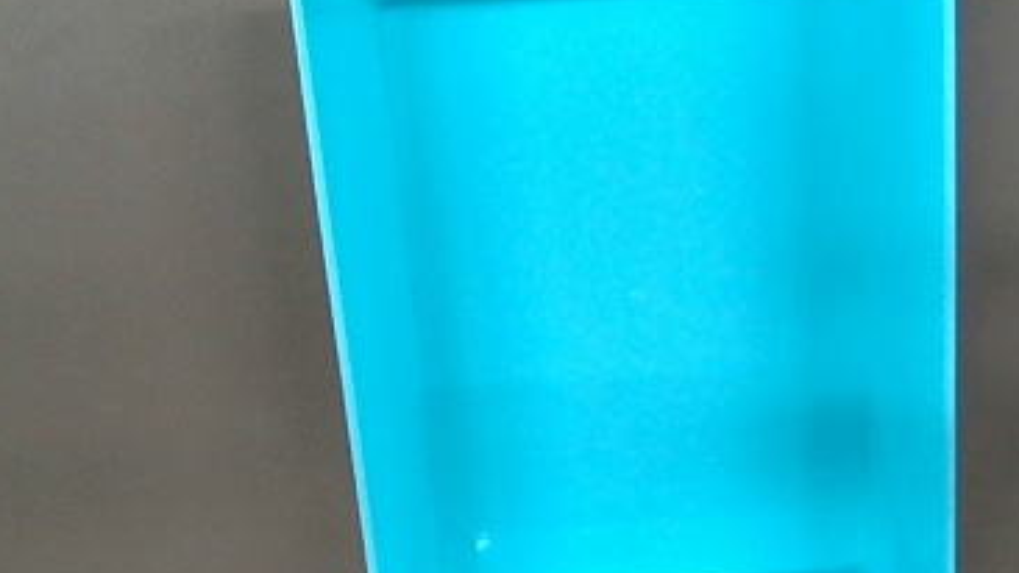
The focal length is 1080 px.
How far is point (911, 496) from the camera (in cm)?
41.8
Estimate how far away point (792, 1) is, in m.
0.425
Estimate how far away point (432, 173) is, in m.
0.440
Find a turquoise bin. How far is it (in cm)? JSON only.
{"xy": [636, 162], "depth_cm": 44.1}
